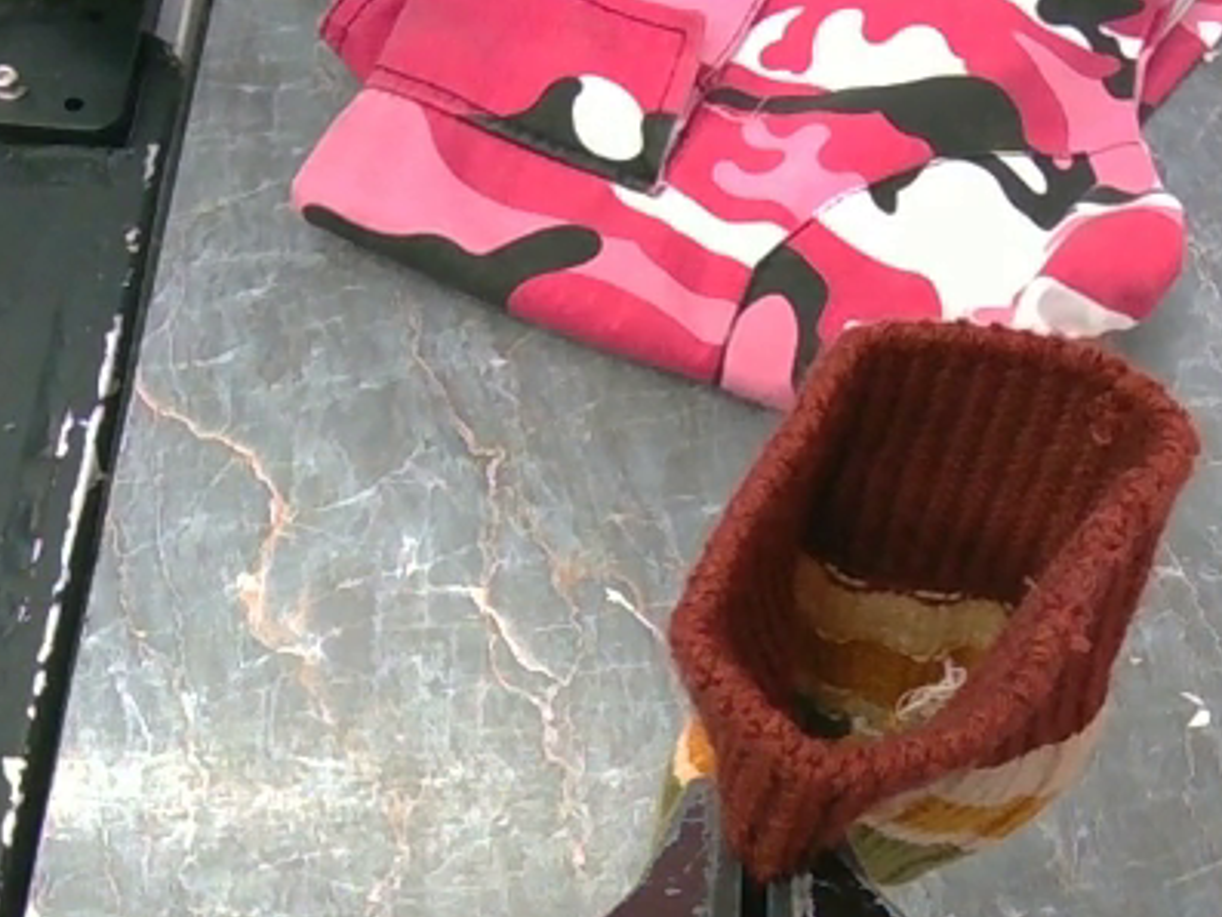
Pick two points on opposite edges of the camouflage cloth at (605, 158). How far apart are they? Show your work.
True span ≈ 28.0 cm
Edges: (309, 158), (1149, 158)
Span in pixels = 1149 - 309 = 840 px
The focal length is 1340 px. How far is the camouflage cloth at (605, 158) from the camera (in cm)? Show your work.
Distance from the camera = focal length × true span / span in pixels = 1340 × 28.0 / 840 = 44.7 cm
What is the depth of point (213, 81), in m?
0.453
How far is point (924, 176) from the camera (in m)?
0.440
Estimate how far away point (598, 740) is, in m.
0.382
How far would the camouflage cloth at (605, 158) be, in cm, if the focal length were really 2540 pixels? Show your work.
Distance from the camera = focal length × true span / span in pixels = 2540 × 28.0 / 840 = 84.7 cm
